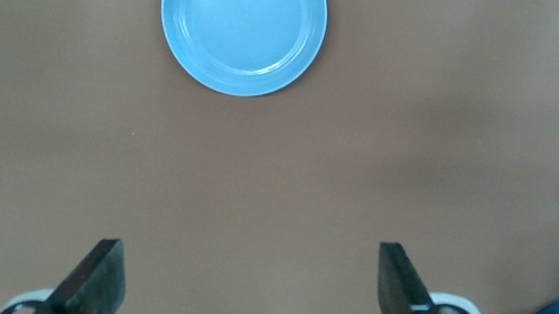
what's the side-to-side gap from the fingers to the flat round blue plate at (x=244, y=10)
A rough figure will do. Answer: left by 0.03 m
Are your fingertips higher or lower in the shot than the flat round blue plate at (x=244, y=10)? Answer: lower
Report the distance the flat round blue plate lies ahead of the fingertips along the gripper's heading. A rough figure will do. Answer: 0.39 m
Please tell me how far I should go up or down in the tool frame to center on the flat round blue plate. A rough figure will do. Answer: up by 0.12 m
